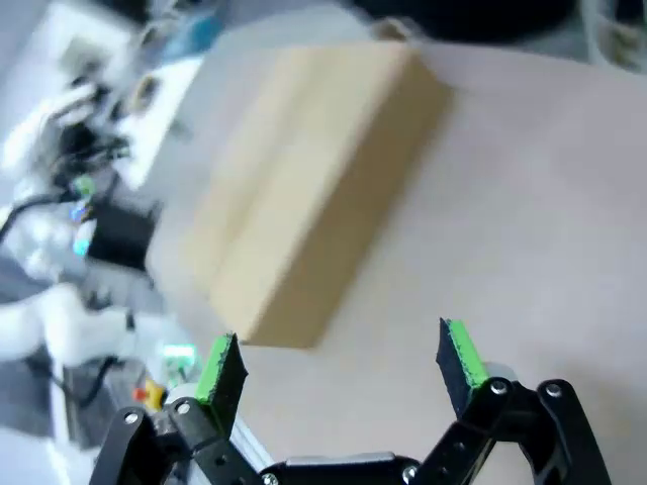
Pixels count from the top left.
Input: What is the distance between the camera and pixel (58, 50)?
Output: 164.4 in.
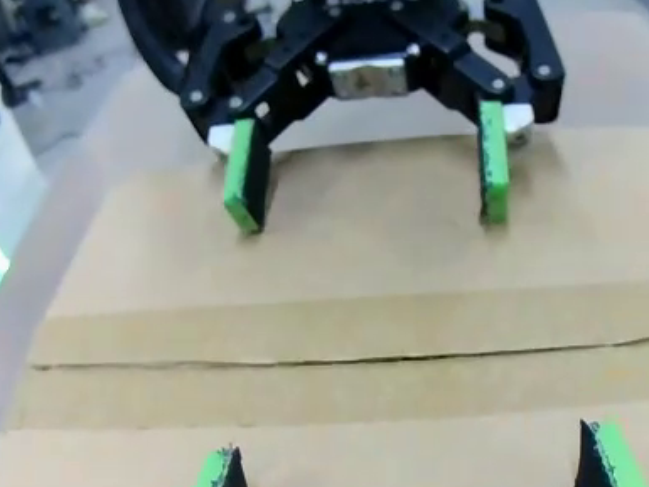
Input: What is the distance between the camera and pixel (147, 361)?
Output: 7.1 in.
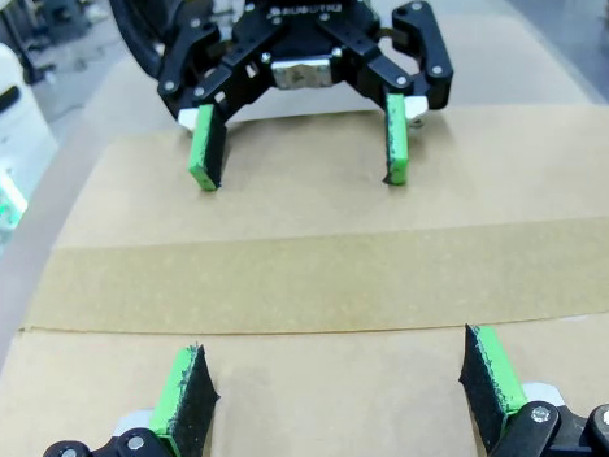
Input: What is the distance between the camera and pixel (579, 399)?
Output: 4.9 in.
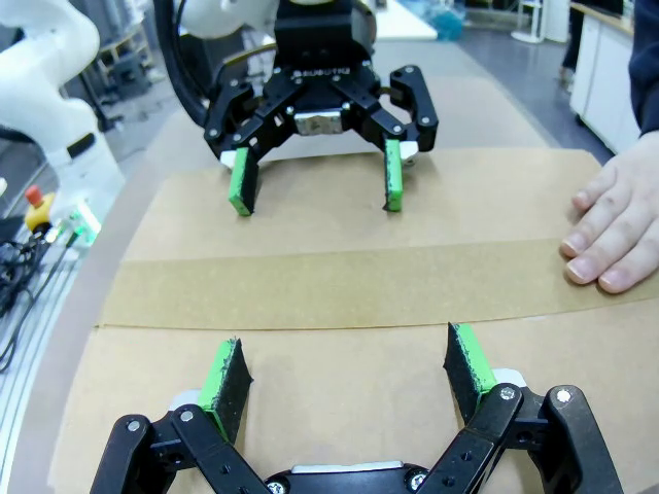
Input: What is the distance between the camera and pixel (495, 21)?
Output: 164.0 in.
